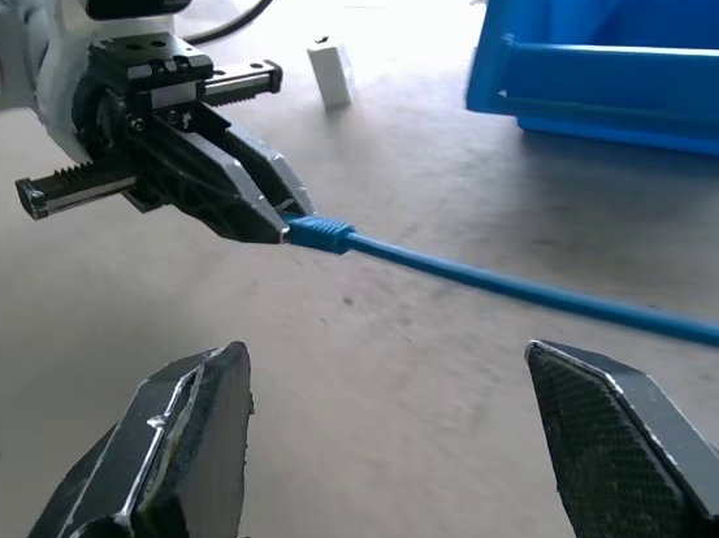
In this image, is the white coupler at (329, 70) narrower than 50 mm? Reply YES or NO.
Answer:
YES
How much distance separates the camera from the white coupler at (329, 70)? (Unit: millimeters) Just the number.
Answer:
295
Need the white coupler at (329, 70)'s length. (Unit: millimeters) Just the number.
Answer:
40
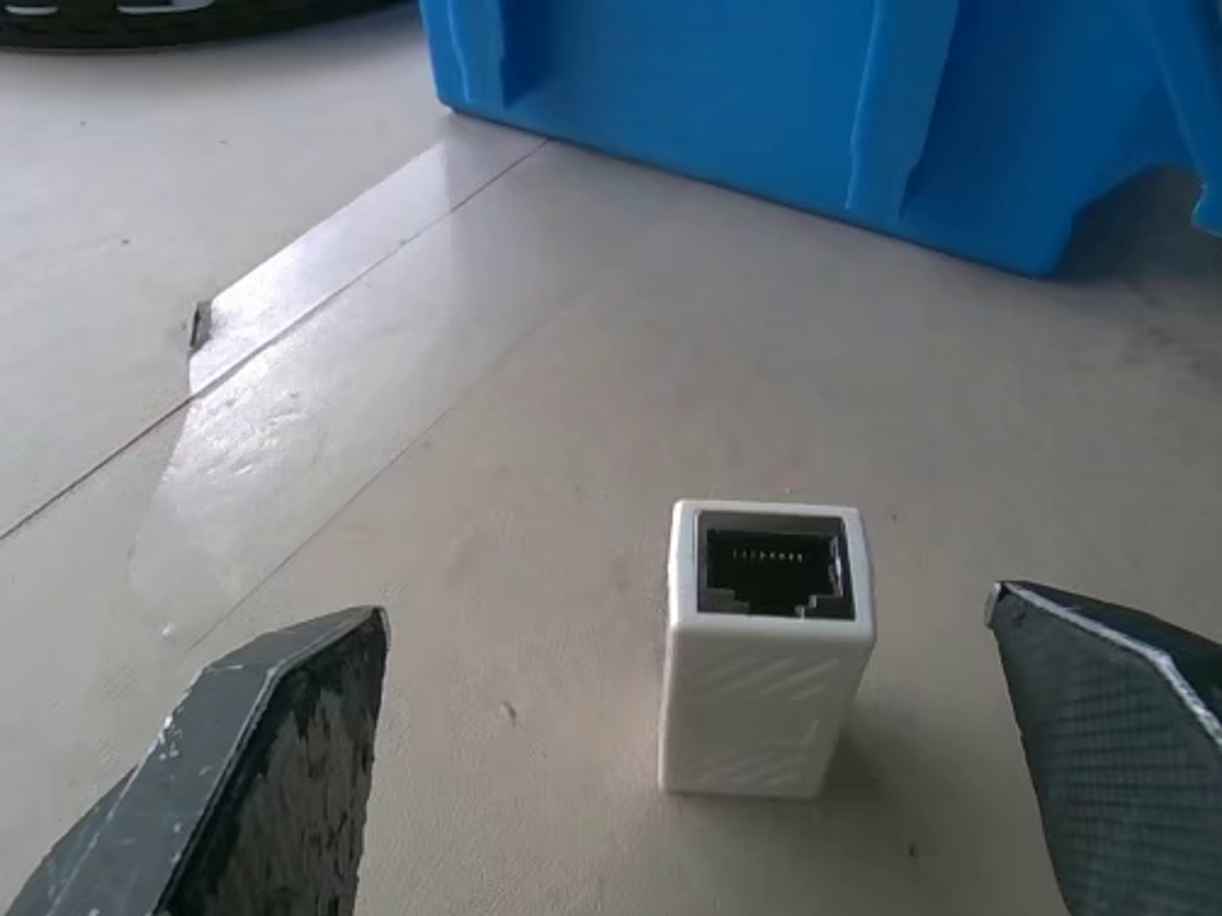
How much distance separates the camera from the white coupler at (768, 642)? (Unit: millimeters) Just the number.
Answer:
99
